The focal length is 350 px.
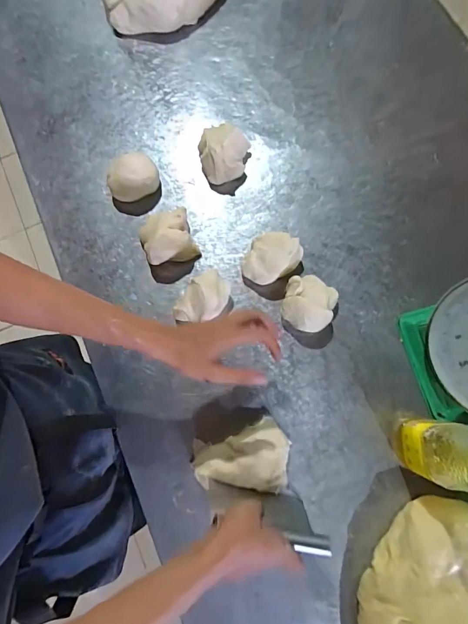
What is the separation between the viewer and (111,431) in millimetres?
524

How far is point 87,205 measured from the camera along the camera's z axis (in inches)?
24.87

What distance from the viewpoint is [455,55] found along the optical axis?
2.204 ft

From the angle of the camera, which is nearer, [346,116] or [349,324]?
[349,324]

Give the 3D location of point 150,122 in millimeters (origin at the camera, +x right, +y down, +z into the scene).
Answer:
(-158, -357, 653)

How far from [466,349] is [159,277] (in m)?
0.491

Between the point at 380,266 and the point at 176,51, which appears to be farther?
the point at 176,51

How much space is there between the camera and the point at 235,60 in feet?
2.219

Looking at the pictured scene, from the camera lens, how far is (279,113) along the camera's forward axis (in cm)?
64.6

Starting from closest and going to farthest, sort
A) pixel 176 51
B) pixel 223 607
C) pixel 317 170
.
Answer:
pixel 223 607 < pixel 317 170 < pixel 176 51

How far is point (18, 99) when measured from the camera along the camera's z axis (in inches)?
27.08

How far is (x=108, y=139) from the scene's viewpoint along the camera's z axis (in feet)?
2.085

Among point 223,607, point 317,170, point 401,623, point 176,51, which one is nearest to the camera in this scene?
point 401,623

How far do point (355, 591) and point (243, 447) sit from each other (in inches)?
9.90

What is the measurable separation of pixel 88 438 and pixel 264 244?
380mm

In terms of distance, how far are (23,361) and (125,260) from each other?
24.0 cm

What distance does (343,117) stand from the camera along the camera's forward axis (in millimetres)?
643

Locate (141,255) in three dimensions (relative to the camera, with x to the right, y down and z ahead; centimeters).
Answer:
(-16.3, -9.9, 61.0)

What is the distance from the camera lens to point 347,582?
0.501 metres

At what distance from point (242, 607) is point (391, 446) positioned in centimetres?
32.0

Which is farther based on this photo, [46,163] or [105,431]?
[46,163]

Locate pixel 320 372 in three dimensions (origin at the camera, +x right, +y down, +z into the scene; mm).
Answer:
(138, 97, 554)

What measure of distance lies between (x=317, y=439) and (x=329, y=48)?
0.749 m
